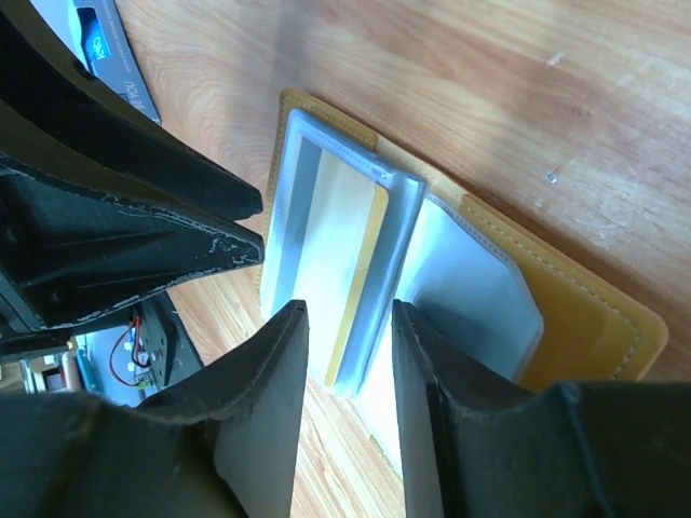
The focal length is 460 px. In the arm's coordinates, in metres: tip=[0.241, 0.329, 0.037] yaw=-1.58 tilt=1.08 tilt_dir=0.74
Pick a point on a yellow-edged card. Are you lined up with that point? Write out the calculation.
Yellow-edged card: pixel (358, 270)
Spot straight below the gripper: (366, 304)
Offset right in the picture ≈ -0.002 m
Offset up in the picture ≈ 0.011 m
Picture right, in the arm's axes = (cos(yaw), sin(yaw)) = (cos(-1.58), sin(-1.58)) = (-0.009, -1.000)
Picture up, in the arm's axes = (-sin(yaw), cos(yaw)) = (1.000, -0.009)
Move = offset right * picture right + offset up * picture up = -0.002 * (-0.009, -1.000) + 0.011 * (1.000, -0.009) = (0.011, 0.002) m
Target = tip + move = (0.241, 0.329) + (0.011, 0.002) = (0.252, 0.331) m
Length of the move = sqrt(0.011^2 + 0.002^2) = 0.011 m
Lined up (within 0.02 m)? 0.011 < 0.02, so yes
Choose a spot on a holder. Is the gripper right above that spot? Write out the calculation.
Holder: pixel (593, 318)
Spot straight below the gripper: (366, 304)
Offset right in the picture ≈ 0.070 m
Offset up in the picture ≈ 0.010 m, ignoring height (the point only appears below the landing spot because of the viewpoint)
Picture right, in the arm's axes = (cos(yaw), sin(yaw)) = (cos(-1.58), sin(-1.58)) = (-0.009, -1.000)
Picture up, in the arm's axes = (-sin(yaw), cos(yaw)) = (1.000, -0.009)
Move = offset right * picture right + offset up * picture up = 0.070 * (-0.009, -1.000) + 0.010 * (1.000, -0.009) = (0.009, -0.070) m
Target = tip + move = (0.241, 0.329) + (0.009, -0.070) = (0.250, 0.259) m
Length of the move = sqrt(0.009^2 + (-0.070)^2) = 0.071 m
Lined up (within 0.02 m)? 0.071 >= 0.02, so no
